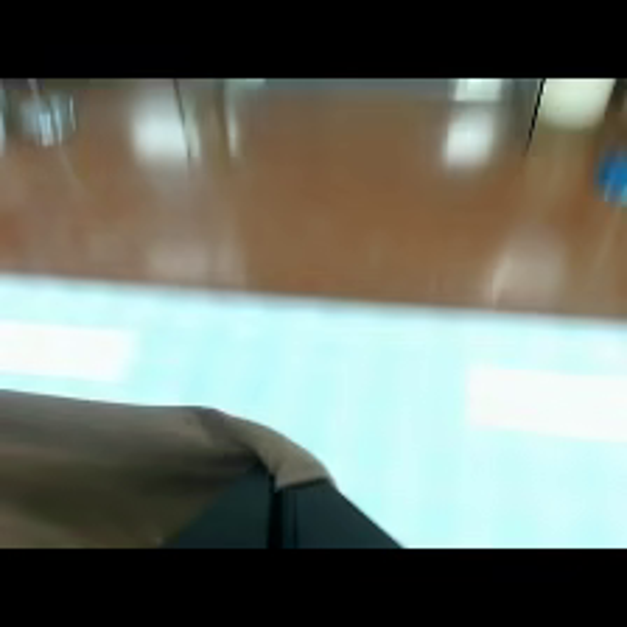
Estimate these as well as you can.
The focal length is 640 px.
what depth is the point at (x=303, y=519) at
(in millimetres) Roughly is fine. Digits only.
147
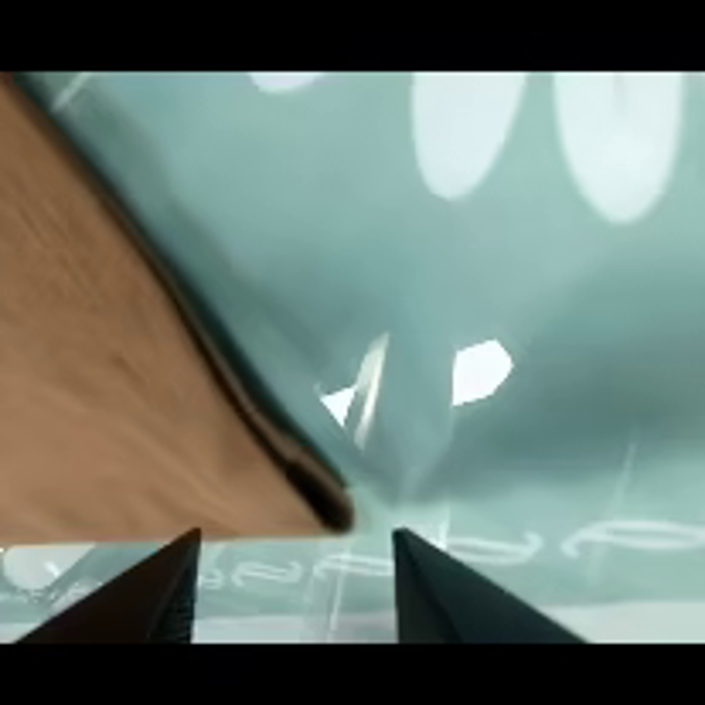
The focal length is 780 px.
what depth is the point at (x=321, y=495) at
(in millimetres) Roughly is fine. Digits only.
210
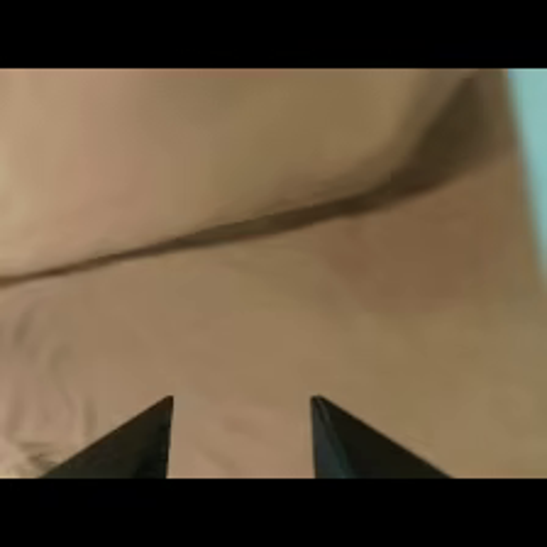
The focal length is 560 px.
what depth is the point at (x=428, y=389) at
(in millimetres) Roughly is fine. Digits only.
220
